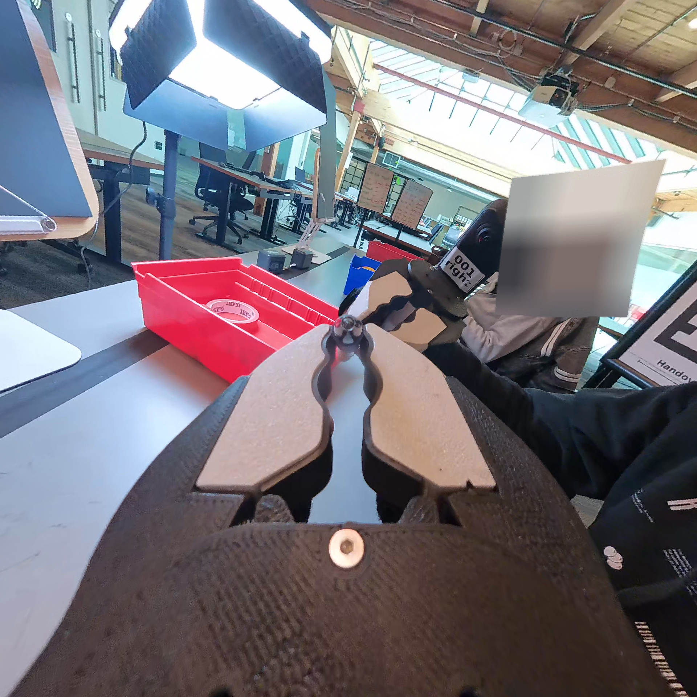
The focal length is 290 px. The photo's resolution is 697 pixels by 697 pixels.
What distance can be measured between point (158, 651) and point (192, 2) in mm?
501

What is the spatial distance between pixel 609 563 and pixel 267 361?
1.307 ft

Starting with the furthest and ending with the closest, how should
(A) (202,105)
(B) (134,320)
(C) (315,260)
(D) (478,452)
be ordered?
(C) (315,260)
(A) (202,105)
(B) (134,320)
(D) (478,452)

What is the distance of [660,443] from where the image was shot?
1.043 feet

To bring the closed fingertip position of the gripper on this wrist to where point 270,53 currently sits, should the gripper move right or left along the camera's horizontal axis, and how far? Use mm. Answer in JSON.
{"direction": "left", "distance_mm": 94}

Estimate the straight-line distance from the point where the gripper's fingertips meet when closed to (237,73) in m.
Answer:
0.546

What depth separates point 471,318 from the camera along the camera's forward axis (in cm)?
106.6

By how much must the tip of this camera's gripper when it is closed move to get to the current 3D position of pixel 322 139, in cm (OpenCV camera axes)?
(-8.6, -68.6, 83.0)

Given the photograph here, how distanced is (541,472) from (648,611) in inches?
13.31

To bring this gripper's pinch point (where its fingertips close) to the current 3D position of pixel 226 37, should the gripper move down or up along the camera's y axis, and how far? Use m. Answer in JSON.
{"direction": "up", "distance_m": 0.325}

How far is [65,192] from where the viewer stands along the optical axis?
0.324m

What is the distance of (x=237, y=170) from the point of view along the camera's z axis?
3274mm

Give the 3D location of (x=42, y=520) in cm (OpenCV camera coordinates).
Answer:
(-23.9, 13.4, 22.8)

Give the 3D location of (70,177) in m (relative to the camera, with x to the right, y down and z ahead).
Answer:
(-0.312, -0.192, 0.328)

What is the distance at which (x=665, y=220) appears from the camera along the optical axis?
4.867 meters

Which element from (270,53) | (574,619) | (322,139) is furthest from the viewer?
(322,139)

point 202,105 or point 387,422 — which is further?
point 202,105

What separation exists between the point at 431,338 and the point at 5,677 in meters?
0.329

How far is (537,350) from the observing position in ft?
3.261

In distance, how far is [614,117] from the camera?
375.8 cm

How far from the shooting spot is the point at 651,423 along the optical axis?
337 millimetres

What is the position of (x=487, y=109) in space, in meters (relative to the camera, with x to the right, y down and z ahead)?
(2.289, -3.941, 4.821)

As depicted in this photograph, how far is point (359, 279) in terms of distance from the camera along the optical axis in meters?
0.915

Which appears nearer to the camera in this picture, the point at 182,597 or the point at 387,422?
the point at 182,597

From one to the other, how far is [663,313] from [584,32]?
4.663 metres

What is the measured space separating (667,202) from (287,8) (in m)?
7.379

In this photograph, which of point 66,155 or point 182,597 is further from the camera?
point 66,155
